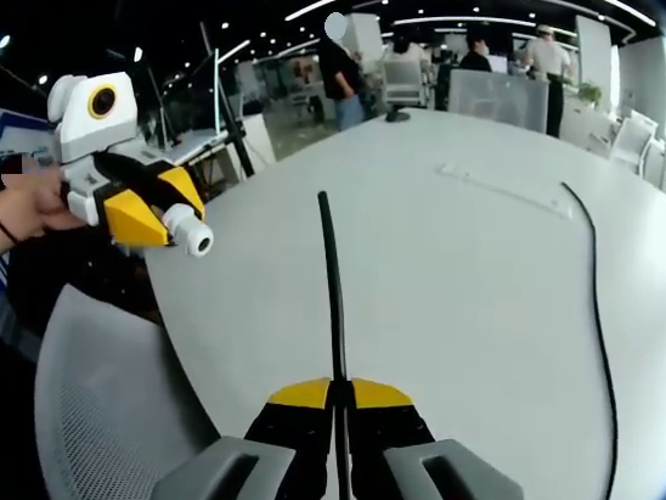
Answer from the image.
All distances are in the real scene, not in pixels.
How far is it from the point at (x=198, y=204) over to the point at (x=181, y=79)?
5681 mm

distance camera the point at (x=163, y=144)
1185 mm

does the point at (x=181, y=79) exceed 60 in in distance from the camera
yes

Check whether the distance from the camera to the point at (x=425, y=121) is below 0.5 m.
no

